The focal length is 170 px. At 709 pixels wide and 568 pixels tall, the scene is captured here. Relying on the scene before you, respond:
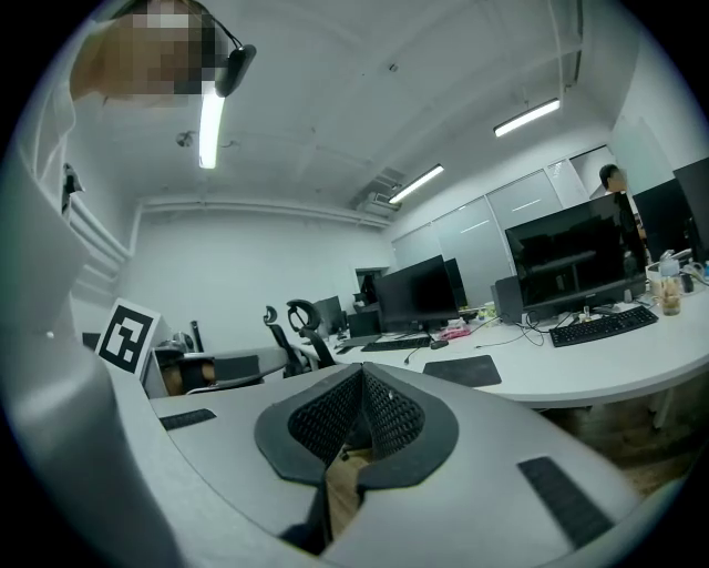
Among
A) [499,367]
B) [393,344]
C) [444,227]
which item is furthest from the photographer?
[444,227]

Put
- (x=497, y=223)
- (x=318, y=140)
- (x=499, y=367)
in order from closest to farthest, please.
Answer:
(x=499, y=367) → (x=318, y=140) → (x=497, y=223)

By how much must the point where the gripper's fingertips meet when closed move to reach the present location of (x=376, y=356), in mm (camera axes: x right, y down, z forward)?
(78, 352, 764)

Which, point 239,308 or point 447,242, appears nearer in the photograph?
point 239,308

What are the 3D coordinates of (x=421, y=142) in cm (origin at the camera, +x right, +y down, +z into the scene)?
(108.1, -259.8, 246.6)

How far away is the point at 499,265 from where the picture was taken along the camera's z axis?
2391 mm

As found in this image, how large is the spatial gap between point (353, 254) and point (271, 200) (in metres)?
1.933

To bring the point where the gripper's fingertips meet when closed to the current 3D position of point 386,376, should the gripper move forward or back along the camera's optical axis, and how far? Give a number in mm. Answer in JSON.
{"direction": "back", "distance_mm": 18}

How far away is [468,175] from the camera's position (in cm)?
253.2

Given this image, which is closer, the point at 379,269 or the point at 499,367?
the point at 499,367

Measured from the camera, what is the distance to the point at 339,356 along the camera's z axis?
3.308 feet

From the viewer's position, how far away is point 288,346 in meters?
1.503

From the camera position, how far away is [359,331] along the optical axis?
1414 millimetres

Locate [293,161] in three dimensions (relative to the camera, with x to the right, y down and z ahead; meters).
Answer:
(-1.106, -1.914, 2.183)

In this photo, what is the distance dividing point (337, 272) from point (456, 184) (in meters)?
2.929

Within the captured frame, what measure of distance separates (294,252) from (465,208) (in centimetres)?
326.1

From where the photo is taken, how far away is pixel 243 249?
2.244 metres

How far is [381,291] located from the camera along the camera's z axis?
49.04 inches

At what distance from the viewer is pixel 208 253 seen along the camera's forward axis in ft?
6.236

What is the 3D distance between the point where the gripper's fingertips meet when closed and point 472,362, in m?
0.626

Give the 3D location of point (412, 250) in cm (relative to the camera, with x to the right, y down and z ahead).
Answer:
(113.7, -74.7, 370.7)

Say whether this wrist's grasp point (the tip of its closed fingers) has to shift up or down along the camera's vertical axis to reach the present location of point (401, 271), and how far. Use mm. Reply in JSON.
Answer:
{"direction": "up", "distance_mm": 128}

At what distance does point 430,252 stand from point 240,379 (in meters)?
3.684

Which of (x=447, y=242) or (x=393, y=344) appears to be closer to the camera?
(x=393, y=344)

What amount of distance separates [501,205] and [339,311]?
3.156 metres

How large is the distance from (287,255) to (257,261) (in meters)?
0.510

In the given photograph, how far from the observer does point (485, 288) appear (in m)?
2.595
